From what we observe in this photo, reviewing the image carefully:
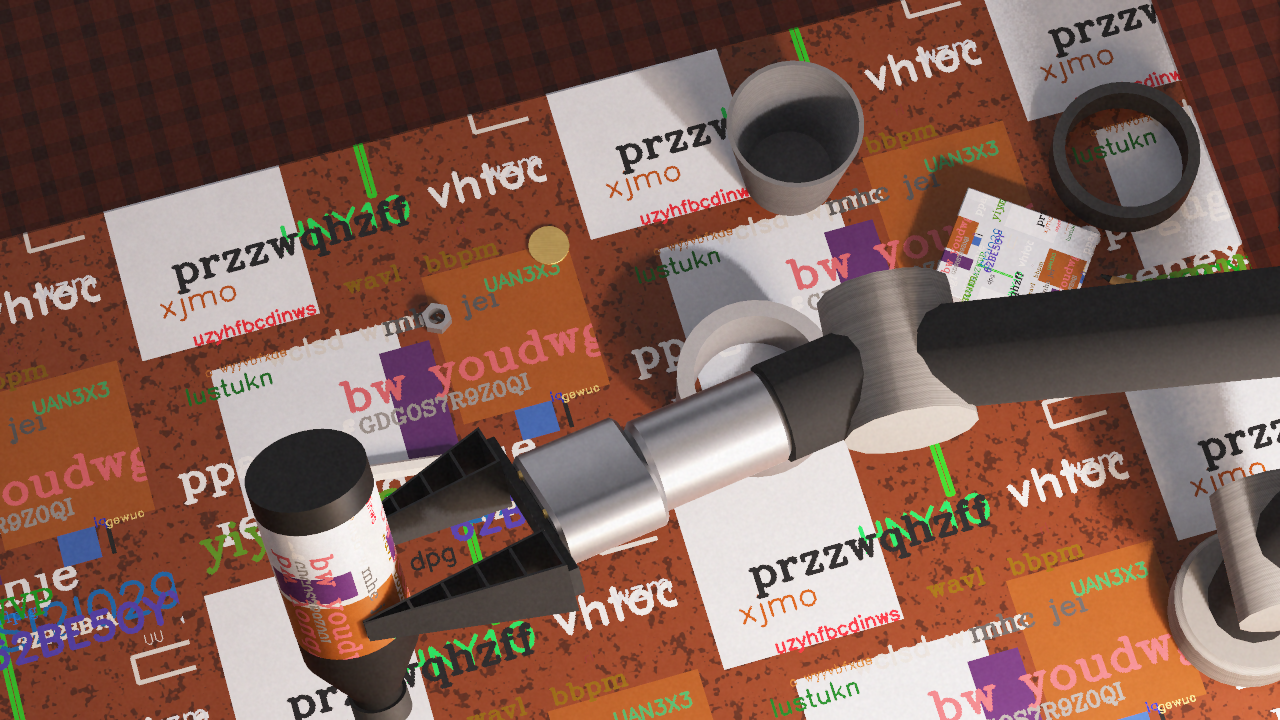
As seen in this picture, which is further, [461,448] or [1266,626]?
[1266,626]

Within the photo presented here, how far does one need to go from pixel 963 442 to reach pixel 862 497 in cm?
7.1

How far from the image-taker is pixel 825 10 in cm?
297.4

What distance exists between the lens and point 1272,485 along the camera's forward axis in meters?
1.928

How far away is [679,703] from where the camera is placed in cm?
206.2

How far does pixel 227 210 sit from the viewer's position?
85.18 inches

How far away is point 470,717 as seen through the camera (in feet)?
6.753

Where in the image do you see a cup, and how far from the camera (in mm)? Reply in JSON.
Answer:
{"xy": [794, 134], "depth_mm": 2179}

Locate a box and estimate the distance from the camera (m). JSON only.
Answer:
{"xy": [1012, 250], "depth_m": 2.130}

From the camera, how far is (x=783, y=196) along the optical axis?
2.115m

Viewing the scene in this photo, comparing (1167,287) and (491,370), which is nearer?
(1167,287)

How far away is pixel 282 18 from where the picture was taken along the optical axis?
2.968 metres

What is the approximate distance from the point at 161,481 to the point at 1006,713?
0.523m

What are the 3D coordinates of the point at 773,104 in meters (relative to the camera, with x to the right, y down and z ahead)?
(0.082, -0.157, 2.149)

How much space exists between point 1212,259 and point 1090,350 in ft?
1.587

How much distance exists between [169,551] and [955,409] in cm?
56.8

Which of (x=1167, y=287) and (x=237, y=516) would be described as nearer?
(x=1167, y=287)

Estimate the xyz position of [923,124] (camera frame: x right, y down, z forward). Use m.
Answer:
(0.177, -0.147, 2.186)

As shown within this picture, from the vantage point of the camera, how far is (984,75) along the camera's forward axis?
2.197 meters
